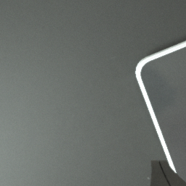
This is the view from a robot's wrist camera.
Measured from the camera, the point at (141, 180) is 7 inches away.
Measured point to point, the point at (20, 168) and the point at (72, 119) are 2 inches apart.
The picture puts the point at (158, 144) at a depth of 7 inches.
